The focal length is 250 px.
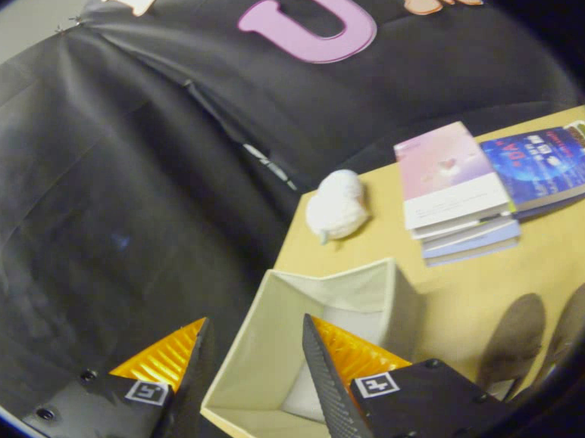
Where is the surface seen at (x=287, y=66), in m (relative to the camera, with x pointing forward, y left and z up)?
(0.548, -0.004, 0.468)

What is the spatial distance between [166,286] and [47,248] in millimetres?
325

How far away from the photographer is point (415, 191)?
14.02 inches

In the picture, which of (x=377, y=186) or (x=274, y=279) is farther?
(x=377, y=186)

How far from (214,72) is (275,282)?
26.85 inches

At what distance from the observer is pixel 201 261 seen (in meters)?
0.620

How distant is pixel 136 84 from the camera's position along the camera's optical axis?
531 mm

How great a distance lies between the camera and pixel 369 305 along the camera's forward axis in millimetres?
323

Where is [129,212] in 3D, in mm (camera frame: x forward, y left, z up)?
(508, 391, 22)

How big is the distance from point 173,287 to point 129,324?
16.2 cm

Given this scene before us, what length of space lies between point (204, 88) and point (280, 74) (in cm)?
24.8

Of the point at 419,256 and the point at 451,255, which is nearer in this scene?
the point at 451,255

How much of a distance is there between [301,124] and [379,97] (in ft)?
0.831

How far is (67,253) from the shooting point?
1.253ft

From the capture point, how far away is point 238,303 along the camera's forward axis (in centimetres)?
67.1

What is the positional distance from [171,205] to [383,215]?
0.510m

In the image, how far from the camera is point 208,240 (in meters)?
0.646

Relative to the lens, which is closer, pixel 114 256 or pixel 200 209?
pixel 114 256

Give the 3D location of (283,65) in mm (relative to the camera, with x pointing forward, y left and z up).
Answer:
(546, 6, 473)

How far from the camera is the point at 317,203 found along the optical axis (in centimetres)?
50.2

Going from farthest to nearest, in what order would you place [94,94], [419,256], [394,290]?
[94,94]
[419,256]
[394,290]

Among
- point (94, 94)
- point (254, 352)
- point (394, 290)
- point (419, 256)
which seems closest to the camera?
point (394, 290)

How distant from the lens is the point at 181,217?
1.972 ft
